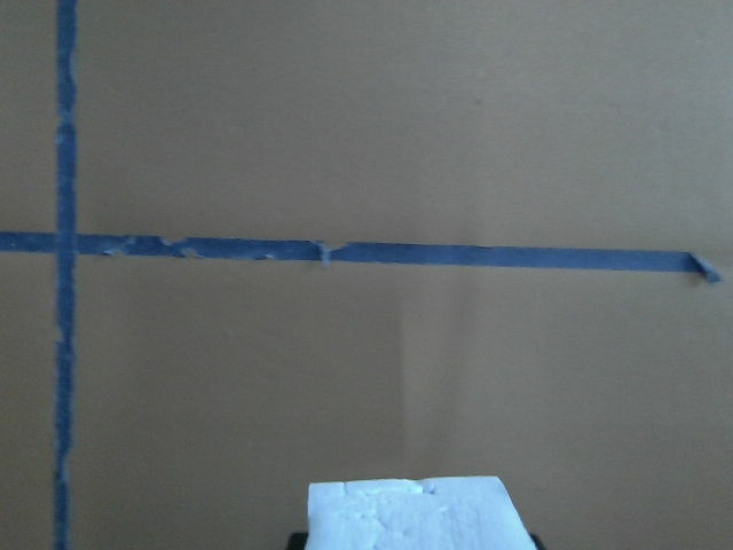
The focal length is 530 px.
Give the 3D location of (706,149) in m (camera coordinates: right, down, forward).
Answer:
(0.165, -0.060, 0.258)

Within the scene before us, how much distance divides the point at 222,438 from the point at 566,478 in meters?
0.169

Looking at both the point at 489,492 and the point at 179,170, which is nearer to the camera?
the point at 489,492

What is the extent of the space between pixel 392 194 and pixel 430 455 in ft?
0.423

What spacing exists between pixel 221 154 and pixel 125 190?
0.050 m

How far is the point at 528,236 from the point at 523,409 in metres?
0.084

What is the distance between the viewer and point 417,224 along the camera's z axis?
0.848ft

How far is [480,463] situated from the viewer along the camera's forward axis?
0.848 feet

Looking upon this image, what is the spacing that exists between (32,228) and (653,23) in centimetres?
32.0

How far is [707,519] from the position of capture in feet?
0.847

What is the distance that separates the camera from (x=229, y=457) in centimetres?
25.9

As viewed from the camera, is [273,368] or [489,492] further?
[273,368]

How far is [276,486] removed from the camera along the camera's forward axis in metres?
0.259

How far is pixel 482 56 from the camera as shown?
0.847ft

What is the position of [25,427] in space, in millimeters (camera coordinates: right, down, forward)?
(-168, 76, 259)

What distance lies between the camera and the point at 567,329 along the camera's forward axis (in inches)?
10.17

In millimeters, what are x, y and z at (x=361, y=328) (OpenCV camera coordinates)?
(-3, 27, 259)

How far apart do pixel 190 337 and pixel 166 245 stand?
4.6 centimetres

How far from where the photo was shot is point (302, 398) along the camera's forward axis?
0.259 meters

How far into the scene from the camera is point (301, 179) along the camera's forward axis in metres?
0.259

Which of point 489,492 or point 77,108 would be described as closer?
point 489,492
